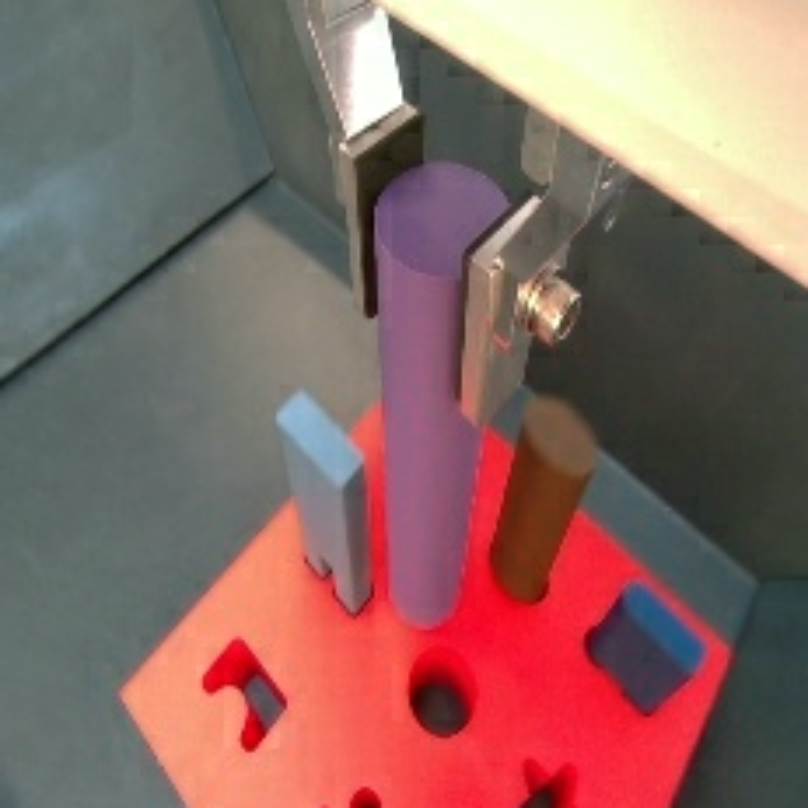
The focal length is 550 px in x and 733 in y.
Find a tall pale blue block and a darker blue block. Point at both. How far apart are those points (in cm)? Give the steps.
Tall pale blue block: at (323, 466), depth ≈ 22.0 cm
Darker blue block: at (641, 645), depth ≈ 25.3 cm
Offset across the image ≈ 15.6 cm
Depth offset = 25.3 - 22.0 = 3.3 cm
Straight-line distance = √(offset across the image² + depth offset²) = √(15.6² + 3.3²) = 15.9 cm
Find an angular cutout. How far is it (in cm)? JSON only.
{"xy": [239, 666], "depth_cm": 30.7}
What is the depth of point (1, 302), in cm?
41.8
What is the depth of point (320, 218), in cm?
51.3
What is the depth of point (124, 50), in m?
0.461
